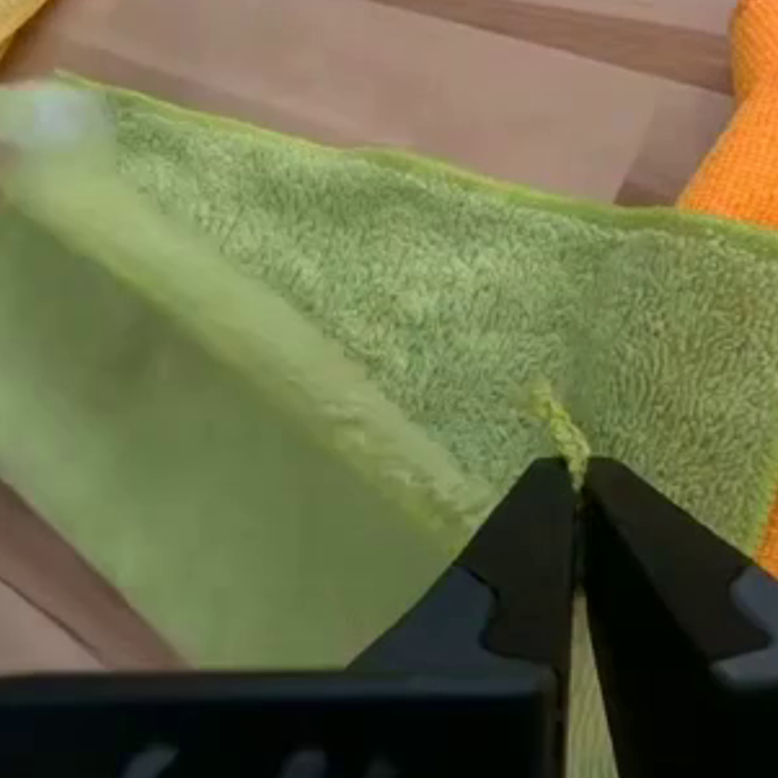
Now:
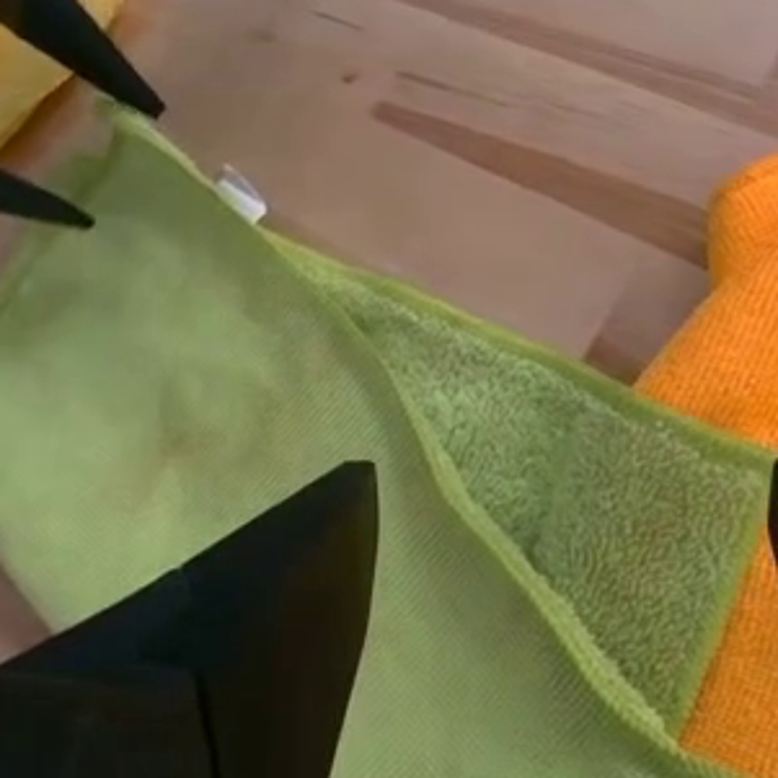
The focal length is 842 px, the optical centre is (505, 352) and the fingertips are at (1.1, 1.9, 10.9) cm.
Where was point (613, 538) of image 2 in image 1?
[667, 359]
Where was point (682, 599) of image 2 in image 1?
[746, 412]
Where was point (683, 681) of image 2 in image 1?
[754, 497]
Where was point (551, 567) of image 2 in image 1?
[599, 403]
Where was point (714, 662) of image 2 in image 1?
out of view
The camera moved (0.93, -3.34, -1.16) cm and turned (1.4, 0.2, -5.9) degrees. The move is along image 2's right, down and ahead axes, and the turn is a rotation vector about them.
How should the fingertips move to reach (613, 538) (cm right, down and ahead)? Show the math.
In image 1: (667, 359)
Lens distortion: small
Without the rotation = (667, 359) rotated by (-1.4, -0.2, 5.9) degrees = (661, 396)
Shift in y = 396 - 538 = -142 px
Pixels from centre = 396 - 352 = 44 px
Depth = (focal length * move down - pixels from centre * move ahead) / shift = (842 * (-3.34) - 44 * (-1.16)) / (-142) = (-2812.28 - (-51.04)) / (-142) = -2761.24 / (-142) = 19.4 cm
Right of the camera = (x - centre x) * depth / focal length = (613 - 505) * 19.4 / 842 = 2.5 cm
Down from the camera = (y - centre y) * depth / focal length = (538 - 352) * 19.4 / 842 = 4.3 cm
From the fingertips = (right, down, depth) - fingertips = (2.5, 4.3, 19.4) - (1.1, 1.9, 10.9) = (1.4, 2.4, 8.5) cm
Between the fingers? no
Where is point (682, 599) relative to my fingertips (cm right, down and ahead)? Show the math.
In image 1: (746, 412)
Lens distortion: small
Without the rotation = (746, 412) rotated by (-1.4, -0.2, 5.9) degrees = (735, 457)
Shift in y = 457 - 599 = -142 px
Pixels from centre = 457 - 352 = 105 px
Depth = (focal length * move down - pixels from centre * move ahead) / shift = (842 * (-3.34) - 105 * (-1.16)) / (-142) = (-2812.28 - (-121.8)) / (-142) = -2690.48 / (-142) = 18.9 cm
Right of the camera = (x - centre x) * depth / focal length = (682 - 505) * 18.9 / 842 = 4.0 cm
Down from the camera = (y - centre y) * depth / focal length = (599 - 352) * 18.9 / 842 = 5.5 cm
From the fingertips = (right, down, depth) - fingertips = (4.0, 5.5, 18.9) - (1.1, 1.9, 10.9) = (2.9, 3.6, 8.0) cm
Between the fingers? no
